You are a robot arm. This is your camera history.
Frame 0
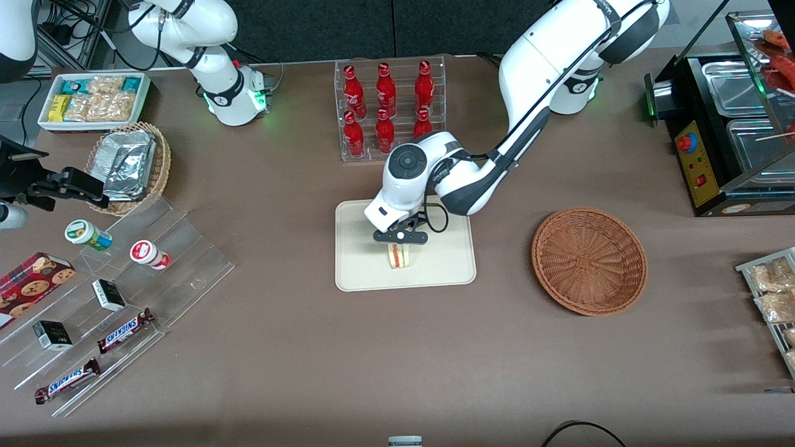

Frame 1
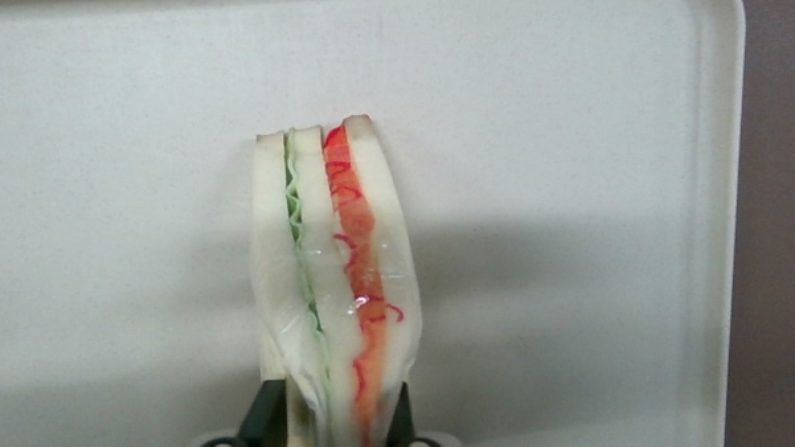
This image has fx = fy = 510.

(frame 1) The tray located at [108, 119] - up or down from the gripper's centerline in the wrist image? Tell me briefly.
Go up.

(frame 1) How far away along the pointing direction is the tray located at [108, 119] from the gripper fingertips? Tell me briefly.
51 mm forward.

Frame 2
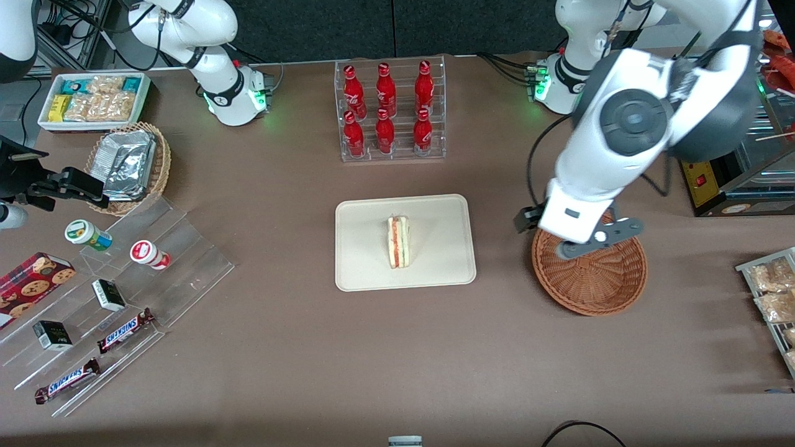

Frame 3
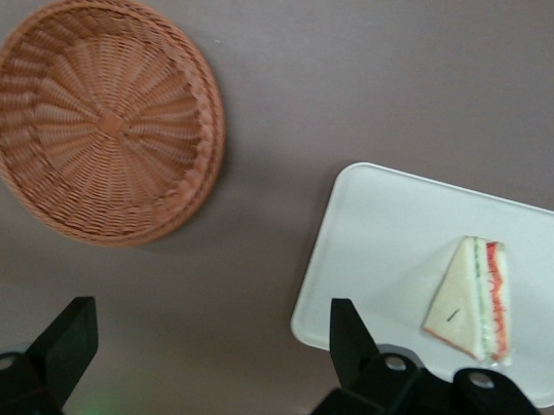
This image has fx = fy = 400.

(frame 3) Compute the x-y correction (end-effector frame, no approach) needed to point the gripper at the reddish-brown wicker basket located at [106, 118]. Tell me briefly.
You'd go 162 mm left and 66 mm up.

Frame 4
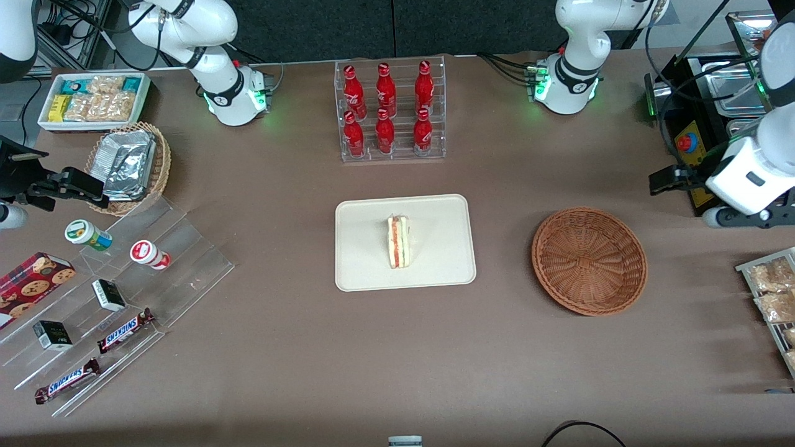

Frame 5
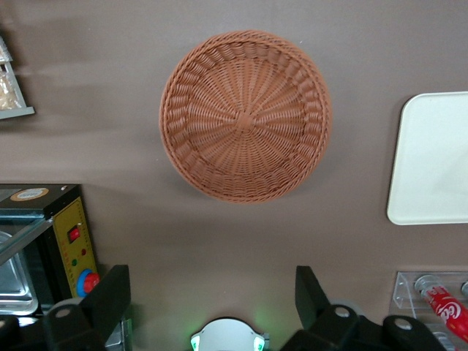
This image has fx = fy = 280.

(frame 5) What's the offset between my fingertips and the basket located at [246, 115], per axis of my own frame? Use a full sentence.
Move the gripper 34 mm right, 107 mm up and 379 mm forward.

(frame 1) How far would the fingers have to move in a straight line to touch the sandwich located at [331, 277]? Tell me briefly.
About 42 mm.

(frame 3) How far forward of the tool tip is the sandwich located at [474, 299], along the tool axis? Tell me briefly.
279 mm forward.

